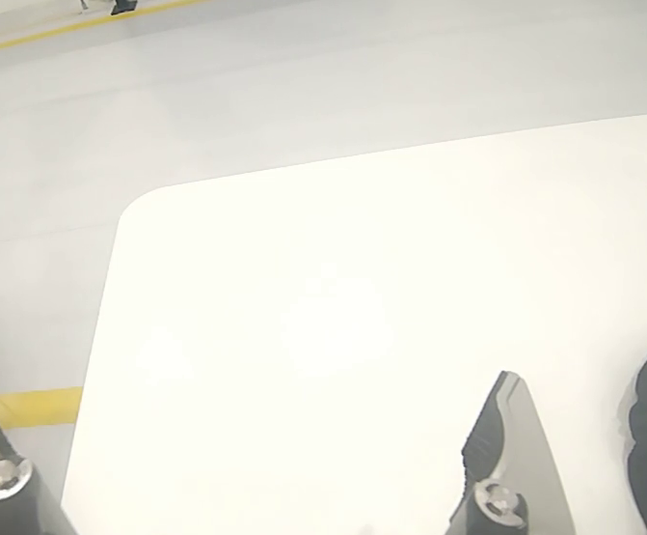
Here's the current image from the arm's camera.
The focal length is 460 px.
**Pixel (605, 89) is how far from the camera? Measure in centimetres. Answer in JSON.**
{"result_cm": 187.4}

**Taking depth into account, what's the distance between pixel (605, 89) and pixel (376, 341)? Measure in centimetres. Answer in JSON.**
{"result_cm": 190.7}

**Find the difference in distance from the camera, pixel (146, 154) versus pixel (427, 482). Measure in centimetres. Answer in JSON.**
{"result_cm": 156.6}

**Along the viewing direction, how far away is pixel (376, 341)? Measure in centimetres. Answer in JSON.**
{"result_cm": 37.3}

